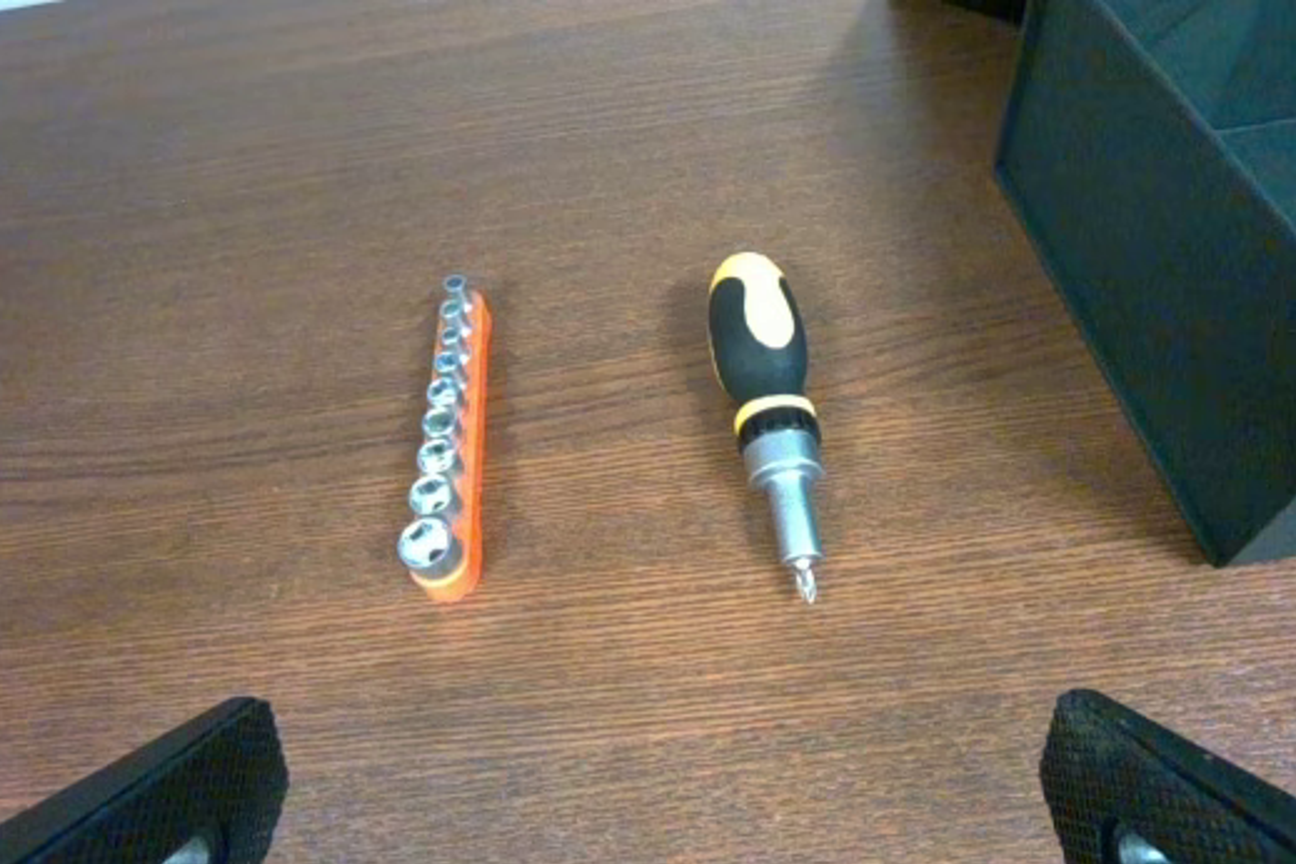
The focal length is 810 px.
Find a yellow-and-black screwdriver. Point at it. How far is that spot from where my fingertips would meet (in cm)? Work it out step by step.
Where the fingertips would meet: pixel (659, 738), depth ≈ 9.5 cm
Yellow-and-black screwdriver: pixel (757, 335), depth ≈ 24.8 cm
Ahead = object depth - fingertip depth = 24.8 - 9.5 = 15.3 cm
Right of the fingertips ≈ 2.8 cm
Down from the fingertips ≈ -6.9 cm
Straight-line distance = √(ahead² + right² + down²) = √(15.3² + 2.8² + (-6.9)²) = 17.0 cm
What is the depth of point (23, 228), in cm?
38.1
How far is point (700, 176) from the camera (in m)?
0.341
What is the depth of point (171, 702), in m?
0.232
